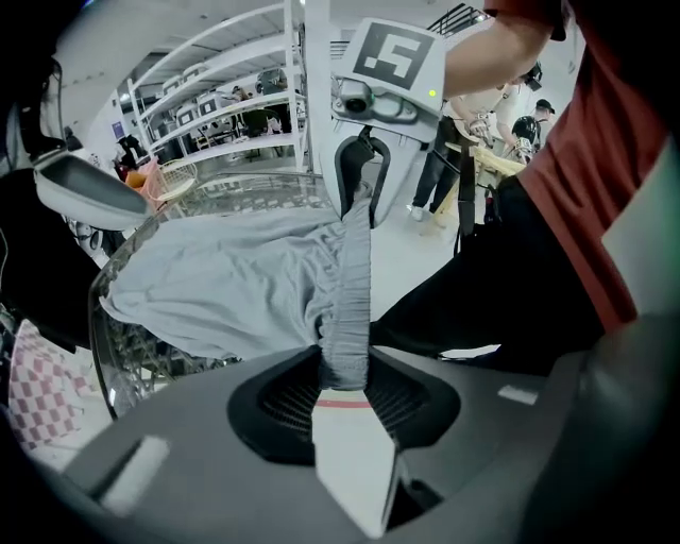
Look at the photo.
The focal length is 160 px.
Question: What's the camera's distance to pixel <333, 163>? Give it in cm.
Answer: 15.8 cm

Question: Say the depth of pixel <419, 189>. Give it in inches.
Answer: 51.1 in

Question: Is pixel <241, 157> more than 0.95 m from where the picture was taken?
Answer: Yes

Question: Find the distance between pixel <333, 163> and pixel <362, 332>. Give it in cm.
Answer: 17.0 cm

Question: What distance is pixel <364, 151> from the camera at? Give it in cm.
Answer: 16.9 cm

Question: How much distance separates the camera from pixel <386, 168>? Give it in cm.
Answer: 13.9 cm

